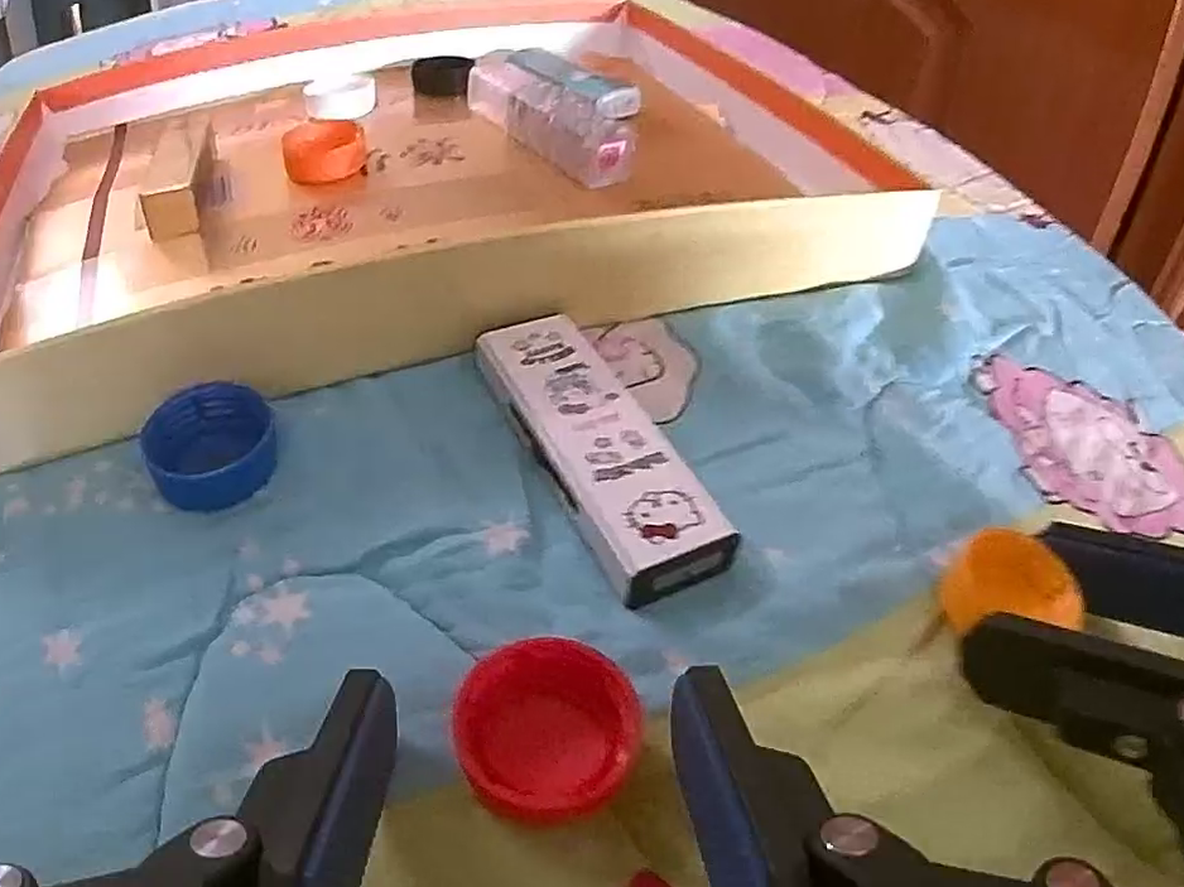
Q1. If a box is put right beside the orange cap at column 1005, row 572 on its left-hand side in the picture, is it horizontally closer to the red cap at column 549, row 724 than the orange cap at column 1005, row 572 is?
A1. yes

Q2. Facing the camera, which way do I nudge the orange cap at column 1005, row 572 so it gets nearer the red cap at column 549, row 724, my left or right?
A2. right

